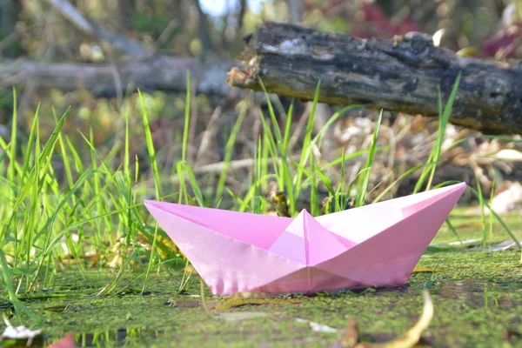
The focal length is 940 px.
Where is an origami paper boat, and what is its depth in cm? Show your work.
Position in the image: (307, 243)
Edges: (182, 250), (432, 237)
Apparent size = √((432 − 182)² + (250 − 237)²) = 250 px
Real size ≈ 15.7 cm
Distance from the camera = focal length × real size / apparent size = 940 × 15.7 / 250 = 59.0 cm
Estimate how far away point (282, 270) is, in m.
0.565
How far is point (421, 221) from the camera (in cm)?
58.1
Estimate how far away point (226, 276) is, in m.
0.595
